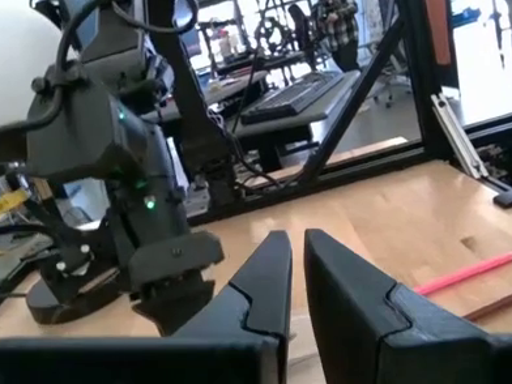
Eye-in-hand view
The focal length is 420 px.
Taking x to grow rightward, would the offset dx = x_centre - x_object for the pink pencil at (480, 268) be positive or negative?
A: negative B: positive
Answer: A: negative
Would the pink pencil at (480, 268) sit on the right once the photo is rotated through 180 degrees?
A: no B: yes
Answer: A: no
